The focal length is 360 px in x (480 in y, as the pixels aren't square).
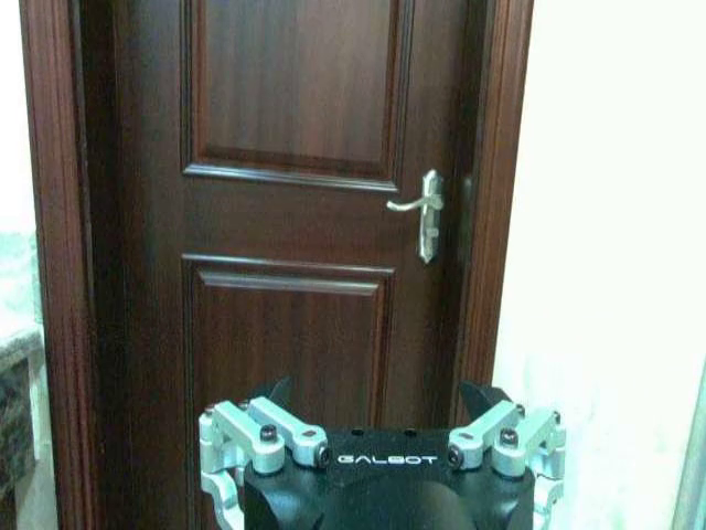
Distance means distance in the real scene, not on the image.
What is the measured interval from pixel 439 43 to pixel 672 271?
2.273ft

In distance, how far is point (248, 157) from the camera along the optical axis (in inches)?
32.00

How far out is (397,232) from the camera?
85.7 centimetres

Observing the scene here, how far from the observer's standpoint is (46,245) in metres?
0.72

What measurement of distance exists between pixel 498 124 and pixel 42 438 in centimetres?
108.3

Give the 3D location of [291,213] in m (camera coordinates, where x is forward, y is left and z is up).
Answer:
(0.835, 0.154, 0.097)

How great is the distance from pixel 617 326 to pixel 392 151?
2.074 feet

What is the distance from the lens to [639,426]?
919 mm

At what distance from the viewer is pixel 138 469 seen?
90.6 centimetres

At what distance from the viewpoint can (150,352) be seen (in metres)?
0.86

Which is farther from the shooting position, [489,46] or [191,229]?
[191,229]

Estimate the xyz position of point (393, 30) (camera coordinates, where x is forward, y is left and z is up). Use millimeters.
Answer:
(792, -77, 396)

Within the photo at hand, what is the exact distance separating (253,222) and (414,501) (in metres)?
0.77

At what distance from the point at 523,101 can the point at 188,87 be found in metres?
0.70

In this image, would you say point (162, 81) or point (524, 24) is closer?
point (524, 24)

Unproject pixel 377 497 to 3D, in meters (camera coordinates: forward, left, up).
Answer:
(0.125, -0.007, -0.059)

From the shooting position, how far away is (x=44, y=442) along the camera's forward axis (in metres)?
0.78

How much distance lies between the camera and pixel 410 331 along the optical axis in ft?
2.94

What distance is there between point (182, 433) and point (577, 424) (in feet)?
3.25

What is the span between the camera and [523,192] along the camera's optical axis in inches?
31.16

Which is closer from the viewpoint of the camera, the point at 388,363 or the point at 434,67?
the point at 434,67
